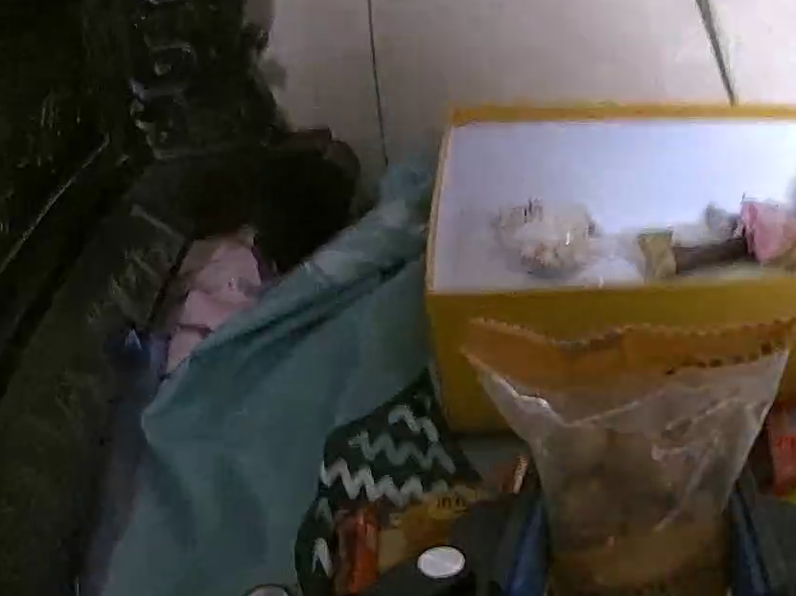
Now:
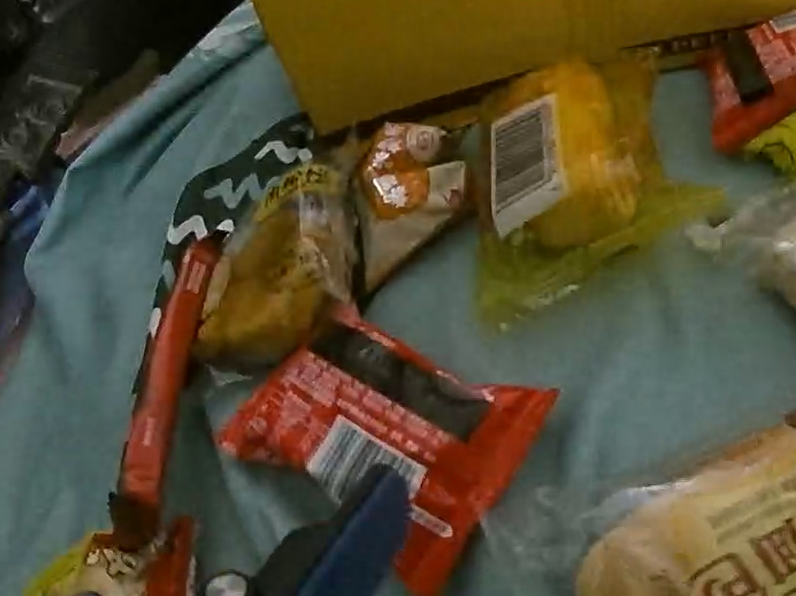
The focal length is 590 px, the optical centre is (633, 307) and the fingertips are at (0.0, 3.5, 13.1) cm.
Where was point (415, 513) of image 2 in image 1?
out of view
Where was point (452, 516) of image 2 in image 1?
out of view
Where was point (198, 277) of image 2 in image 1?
[371, 537]
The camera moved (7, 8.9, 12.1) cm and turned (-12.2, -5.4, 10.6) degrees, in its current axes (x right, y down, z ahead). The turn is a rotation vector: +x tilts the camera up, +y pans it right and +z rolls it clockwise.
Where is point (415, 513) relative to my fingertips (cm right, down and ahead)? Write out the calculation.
Match in image 1: out of view, so can't triangulate
Depth by eye ≈ 12.9 cm
Right of the camera ≈ -5.2 cm
Down from the camera ≈ 5.0 cm
From the fingertips = (right, down, depth) - fingertips = (-5.2, 5.0, 12.9) - (0.0, 3.5, 13.1) = (-5.2, 1.5, -0.2) cm
Is that point where the fingertips would close? no
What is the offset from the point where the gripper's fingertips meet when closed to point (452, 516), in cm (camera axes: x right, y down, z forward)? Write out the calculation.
Match in image 1: out of view, so can't triangulate
Depth by eye ≈ 13.0 cm
Right of the camera ≈ -4.3 cm
Down from the camera ≈ 5.0 cm
From the fingertips = (right, down, depth) - fingertips = (-4.3, 5.0, 13.0) - (0.0, 3.5, 13.1) = (-4.3, 1.5, -0.1) cm
Is that point where the fingertips would close? maybe
